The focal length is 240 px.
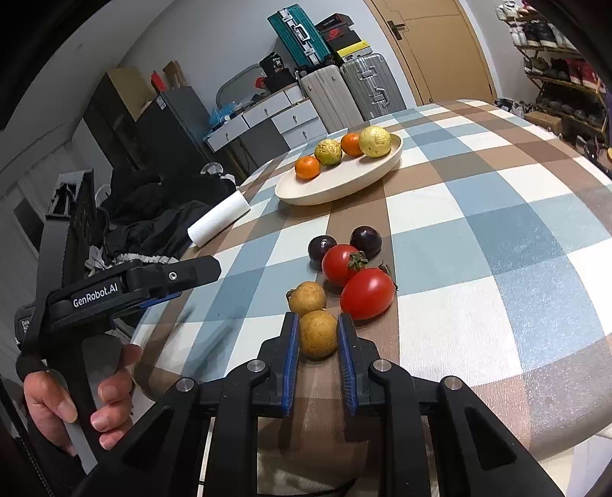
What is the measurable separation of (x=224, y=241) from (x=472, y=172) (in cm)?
37.7

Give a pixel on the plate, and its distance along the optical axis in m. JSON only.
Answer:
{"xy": [337, 191], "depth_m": 0.258}

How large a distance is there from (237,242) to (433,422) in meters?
0.339

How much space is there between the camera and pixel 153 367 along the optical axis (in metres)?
0.219

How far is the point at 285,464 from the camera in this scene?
0.317 feet

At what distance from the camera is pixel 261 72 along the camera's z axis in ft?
5.748

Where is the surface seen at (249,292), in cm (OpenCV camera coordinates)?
(-6.8, 2.9, 23.4)

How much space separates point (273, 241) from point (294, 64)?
2174 millimetres

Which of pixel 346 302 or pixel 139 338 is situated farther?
pixel 139 338

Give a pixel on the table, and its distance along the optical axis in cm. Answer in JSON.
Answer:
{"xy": [497, 229], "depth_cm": 14.2}

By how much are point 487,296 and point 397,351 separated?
66mm

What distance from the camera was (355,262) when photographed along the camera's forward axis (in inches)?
6.07

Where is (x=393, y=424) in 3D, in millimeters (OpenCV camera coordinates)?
(21, 45, 52)

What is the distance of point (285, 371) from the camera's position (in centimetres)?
8.1

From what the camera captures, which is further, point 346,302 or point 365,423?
point 346,302

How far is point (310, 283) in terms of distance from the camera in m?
0.163

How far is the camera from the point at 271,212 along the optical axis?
36.8cm

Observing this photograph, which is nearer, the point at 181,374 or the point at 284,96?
the point at 181,374

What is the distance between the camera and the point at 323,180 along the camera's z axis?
0.354 m
